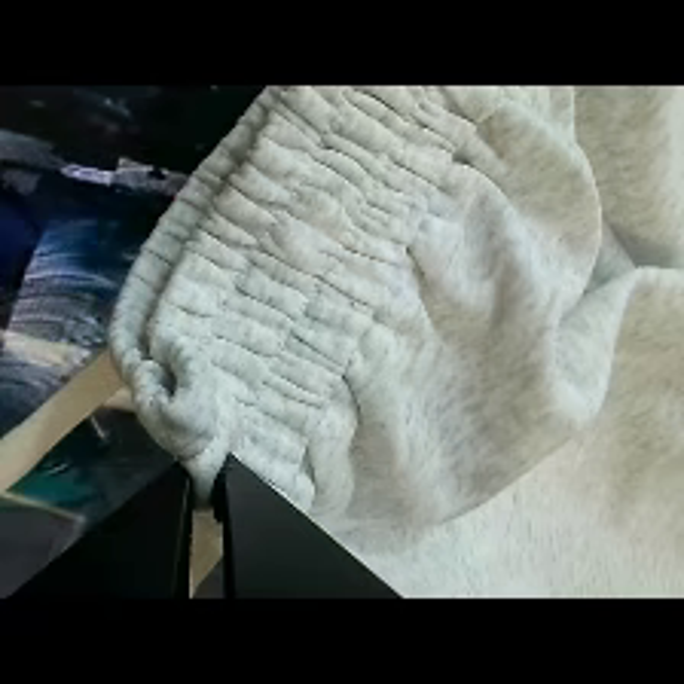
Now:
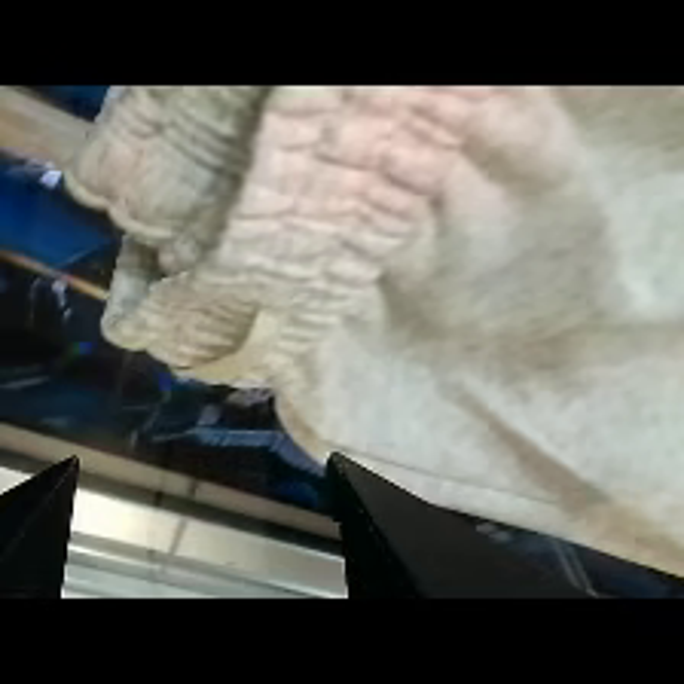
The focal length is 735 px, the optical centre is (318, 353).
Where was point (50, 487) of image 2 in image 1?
on the gripper
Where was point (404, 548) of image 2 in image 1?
on the gripper
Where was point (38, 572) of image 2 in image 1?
on the gripper
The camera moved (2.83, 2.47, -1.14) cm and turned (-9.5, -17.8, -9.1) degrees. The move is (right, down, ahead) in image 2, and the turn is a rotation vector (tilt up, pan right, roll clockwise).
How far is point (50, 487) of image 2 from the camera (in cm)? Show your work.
Match in image 1: it moves with the camera, so can't triangulate
Depth by eye ~ 14.0 cm
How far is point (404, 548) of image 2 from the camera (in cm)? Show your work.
Match in image 1: it moves with the camera, so can't triangulate
Depth by eye ~ 12.0 cm
